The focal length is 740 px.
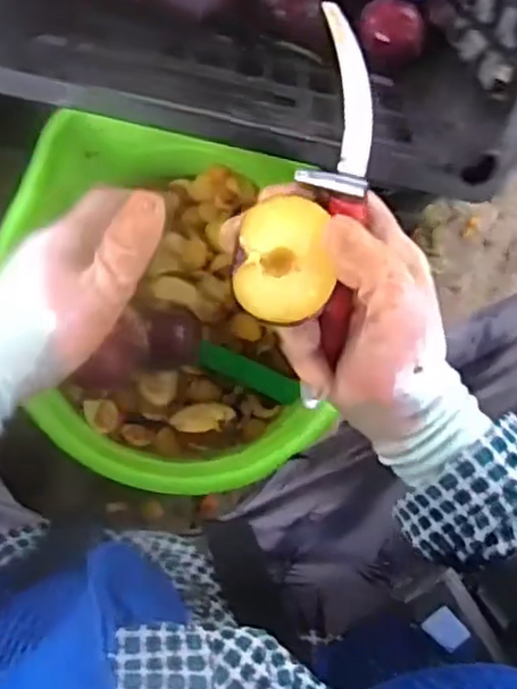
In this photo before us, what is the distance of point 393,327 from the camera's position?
1.103 feet

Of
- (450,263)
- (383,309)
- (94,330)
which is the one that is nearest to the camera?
(383,309)

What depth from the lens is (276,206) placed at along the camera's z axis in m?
0.349

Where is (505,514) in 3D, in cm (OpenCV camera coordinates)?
(11.7, 8.1, 35.9)

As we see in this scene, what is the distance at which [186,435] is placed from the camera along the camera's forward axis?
56.5cm

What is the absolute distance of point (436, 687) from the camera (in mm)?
366

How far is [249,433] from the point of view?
603 millimetres

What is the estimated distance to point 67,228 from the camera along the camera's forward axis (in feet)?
1.257

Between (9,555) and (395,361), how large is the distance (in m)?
0.267

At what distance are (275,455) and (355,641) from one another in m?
0.144

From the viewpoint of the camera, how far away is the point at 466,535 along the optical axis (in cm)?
37.0

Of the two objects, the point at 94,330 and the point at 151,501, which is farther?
the point at 151,501

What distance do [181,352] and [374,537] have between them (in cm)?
21.6

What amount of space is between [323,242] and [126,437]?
0.984ft

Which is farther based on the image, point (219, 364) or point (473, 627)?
point (219, 364)

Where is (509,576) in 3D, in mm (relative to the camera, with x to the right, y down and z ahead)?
(122, 113, 365)

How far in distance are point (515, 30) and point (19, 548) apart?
43.1cm

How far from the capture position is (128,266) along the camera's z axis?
1.189ft

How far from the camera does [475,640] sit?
14.47 inches

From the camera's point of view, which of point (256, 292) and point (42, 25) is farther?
point (42, 25)

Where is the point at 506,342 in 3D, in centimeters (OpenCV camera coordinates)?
(15.3, -0.1, 47.2)

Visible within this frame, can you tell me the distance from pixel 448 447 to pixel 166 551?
0.200 m

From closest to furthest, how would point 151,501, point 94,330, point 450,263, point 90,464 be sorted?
point 94,330 → point 90,464 → point 151,501 → point 450,263
